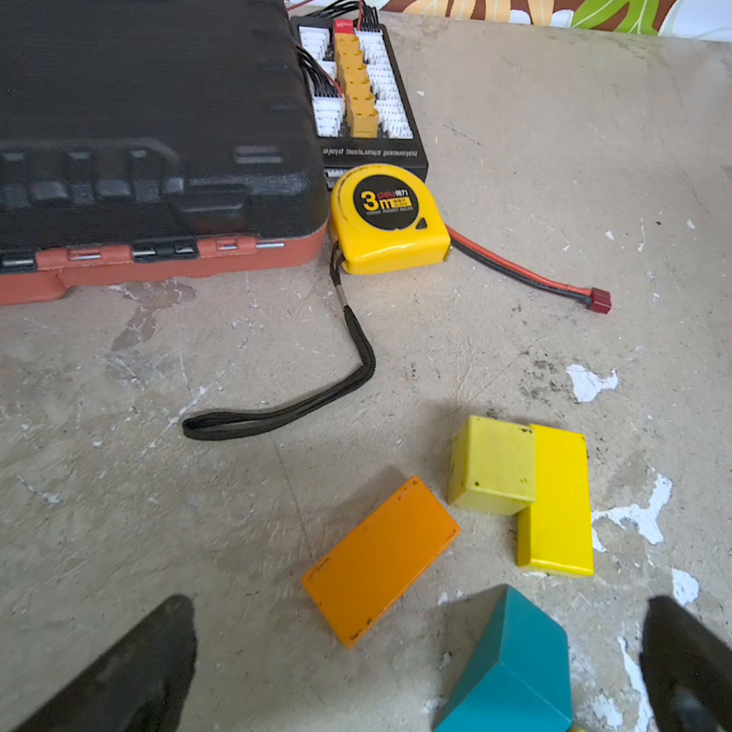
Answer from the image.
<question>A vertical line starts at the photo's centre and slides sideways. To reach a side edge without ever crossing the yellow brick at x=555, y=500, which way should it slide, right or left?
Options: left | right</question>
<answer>left</answer>
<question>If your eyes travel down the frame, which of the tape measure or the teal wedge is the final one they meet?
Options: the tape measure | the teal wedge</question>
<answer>the teal wedge</answer>
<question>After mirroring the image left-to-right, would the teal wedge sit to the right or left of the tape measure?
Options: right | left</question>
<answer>left</answer>
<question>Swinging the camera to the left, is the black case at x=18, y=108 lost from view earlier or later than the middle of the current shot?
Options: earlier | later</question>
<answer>later</answer>
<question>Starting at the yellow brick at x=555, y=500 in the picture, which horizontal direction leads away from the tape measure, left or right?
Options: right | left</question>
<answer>right</answer>
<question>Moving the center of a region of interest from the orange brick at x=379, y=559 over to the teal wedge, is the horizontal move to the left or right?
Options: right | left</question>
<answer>right</answer>
